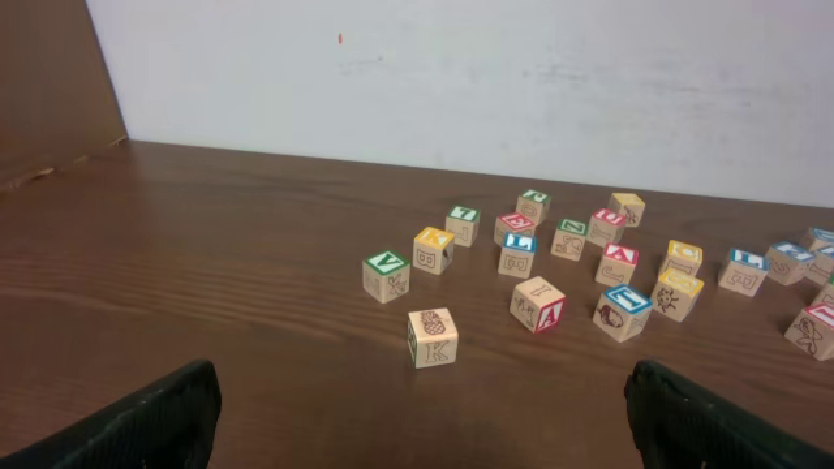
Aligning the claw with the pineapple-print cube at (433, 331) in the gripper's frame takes 1.0 cm right and 11.9 cm down.
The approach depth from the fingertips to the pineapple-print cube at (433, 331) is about 16.6 cm.
